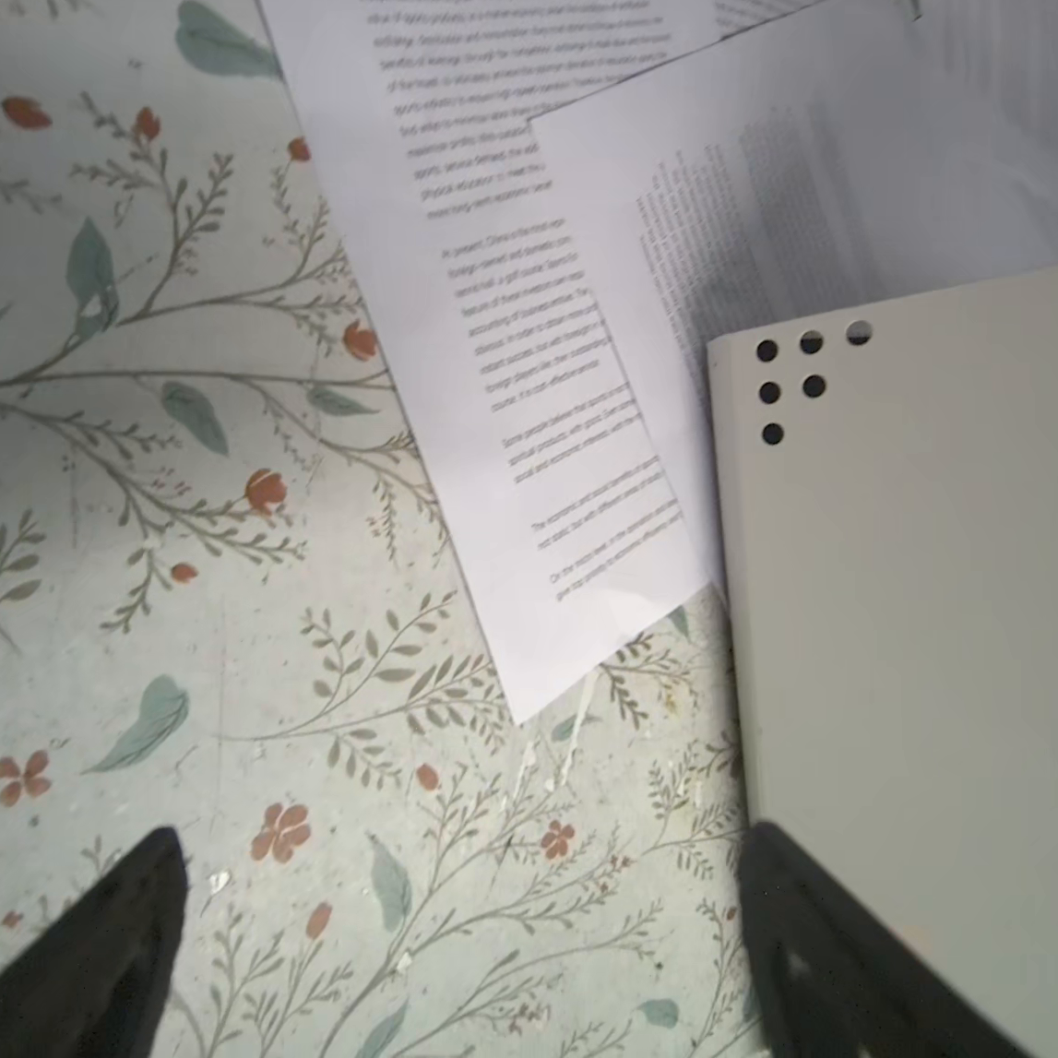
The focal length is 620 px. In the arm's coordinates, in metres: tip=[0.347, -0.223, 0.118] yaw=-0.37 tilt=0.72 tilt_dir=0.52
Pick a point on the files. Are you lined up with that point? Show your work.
Files: pixel (486, 238)
Going straight down, the gripper lands at: (286, 716)
Offset right in the image ≈ 0.066 m
Offset up in the image ≈ 0.148 m
Image right, in the arm's axes = (cos(yaw), sin(yaw)) = (cos(-0.37), sin(-0.37)) = (0.932, -0.362)
Image up, in the arm's axes = (-sin(yaw), cos(yaw)) = (0.362, 0.932)
Move = offset right × image right + offset up × image up = 0.066 × (0.932, -0.362) + 0.148 × (0.362, 0.932) = (0.115, 0.114) m
New position = tip + move = (0.347, -0.223) + (0.115, 0.114) = (0.462, -0.109) m
Distance to move = √(0.115² + 0.114²) = 0.162 m
Lined up (within 0.02 m)? 0.162 ≥ 0.02, so no
